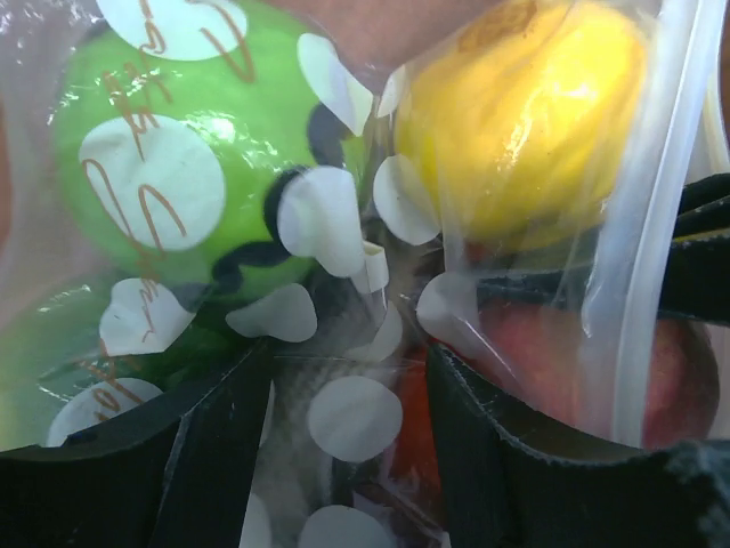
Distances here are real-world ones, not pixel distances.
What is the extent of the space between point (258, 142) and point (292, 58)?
24 mm

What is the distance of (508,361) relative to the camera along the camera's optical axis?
0.13 metres

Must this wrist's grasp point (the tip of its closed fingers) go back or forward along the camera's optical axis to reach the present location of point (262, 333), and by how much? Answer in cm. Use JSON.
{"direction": "back", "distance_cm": 1.8}

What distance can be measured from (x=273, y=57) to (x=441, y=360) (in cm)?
8.9

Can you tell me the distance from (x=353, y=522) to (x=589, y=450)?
4.01 inches

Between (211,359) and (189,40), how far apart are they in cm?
8.1

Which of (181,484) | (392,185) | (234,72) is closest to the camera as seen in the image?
(181,484)

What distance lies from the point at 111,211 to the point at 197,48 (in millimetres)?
41

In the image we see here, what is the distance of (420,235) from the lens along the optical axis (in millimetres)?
134

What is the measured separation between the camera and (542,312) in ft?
0.42

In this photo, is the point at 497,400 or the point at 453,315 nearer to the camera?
the point at 497,400

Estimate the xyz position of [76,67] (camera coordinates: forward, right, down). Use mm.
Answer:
(96, -65, -46)

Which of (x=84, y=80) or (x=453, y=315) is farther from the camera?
(x=453, y=315)

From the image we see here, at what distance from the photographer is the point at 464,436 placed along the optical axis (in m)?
0.09

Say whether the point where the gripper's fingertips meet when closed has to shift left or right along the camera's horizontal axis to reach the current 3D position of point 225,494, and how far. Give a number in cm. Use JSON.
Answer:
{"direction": "left", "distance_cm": 2.6}

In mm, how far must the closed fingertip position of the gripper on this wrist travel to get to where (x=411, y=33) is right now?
124

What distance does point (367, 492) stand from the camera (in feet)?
0.47

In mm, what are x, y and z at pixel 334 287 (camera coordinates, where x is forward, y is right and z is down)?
(132, -11, 3)

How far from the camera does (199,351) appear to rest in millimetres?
121

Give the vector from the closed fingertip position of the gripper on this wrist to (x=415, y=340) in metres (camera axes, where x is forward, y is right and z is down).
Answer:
(-0.005, 0.022, -0.004)

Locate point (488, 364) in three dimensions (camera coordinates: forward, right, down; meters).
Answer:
(0.137, 0.036, 0.027)

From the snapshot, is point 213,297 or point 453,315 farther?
point 453,315

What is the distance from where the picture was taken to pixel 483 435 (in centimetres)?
7.9

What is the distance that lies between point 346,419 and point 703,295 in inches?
3.98

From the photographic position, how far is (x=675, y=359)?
134 mm

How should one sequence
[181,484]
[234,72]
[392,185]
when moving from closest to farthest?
1. [181,484]
2. [234,72]
3. [392,185]

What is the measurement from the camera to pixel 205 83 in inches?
3.87
